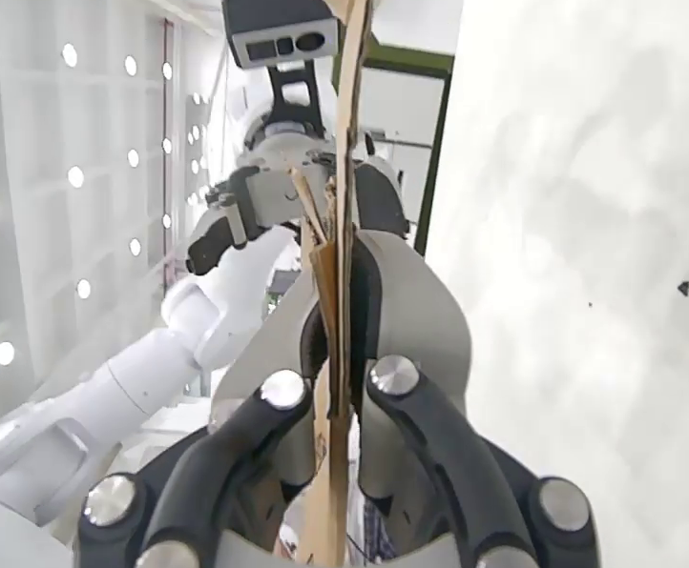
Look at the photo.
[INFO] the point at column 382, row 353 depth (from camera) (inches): 4
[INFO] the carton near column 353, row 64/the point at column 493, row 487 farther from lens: carton near column 353, row 64
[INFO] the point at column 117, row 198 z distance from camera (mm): 5928
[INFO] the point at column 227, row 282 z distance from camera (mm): 497
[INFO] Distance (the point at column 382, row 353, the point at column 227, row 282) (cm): 42
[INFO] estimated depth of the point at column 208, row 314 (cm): 52
